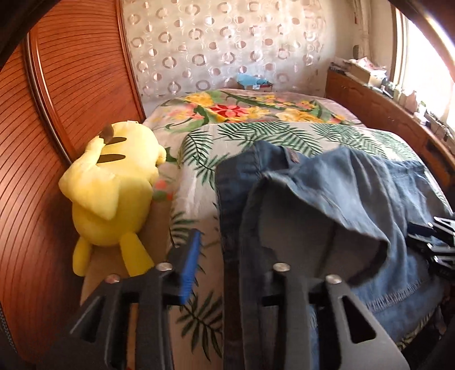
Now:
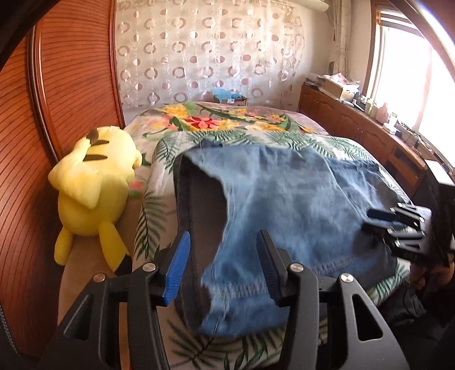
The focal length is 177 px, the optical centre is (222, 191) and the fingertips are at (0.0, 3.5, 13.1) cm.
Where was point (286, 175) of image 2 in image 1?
[354, 184]
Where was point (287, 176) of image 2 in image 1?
[355, 185]
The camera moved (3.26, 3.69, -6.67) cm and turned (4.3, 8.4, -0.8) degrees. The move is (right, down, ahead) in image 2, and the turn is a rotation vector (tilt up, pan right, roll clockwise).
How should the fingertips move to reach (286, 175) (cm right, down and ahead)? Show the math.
In image 1: (354, 184)
Lens distortion: too large to triangulate
Depth by eye ≈ 24.4 cm
Right of the camera ≈ 9.3 cm
Down from the camera ≈ -2.4 cm
From the fingertips = (right, down, depth) - fingertips = (9.3, -2.4, 24.4) - (0.0, 3.5, 13.1) = (9.3, -5.9, 11.3) cm
Is that point where the fingertips would close? no
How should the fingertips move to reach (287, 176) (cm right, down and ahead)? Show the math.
In image 1: (355, 185)
Lens distortion: too large to triangulate
Depth by eye ≈ 24.3 cm
Right of the camera ≈ 9.3 cm
Down from the camera ≈ -2.2 cm
From the fingertips = (right, down, depth) - fingertips = (9.3, -2.2, 24.3) - (0.0, 3.5, 13.1) = (9.3, -5.7, 11.2) cm
Is that point where the fingertips would close? no
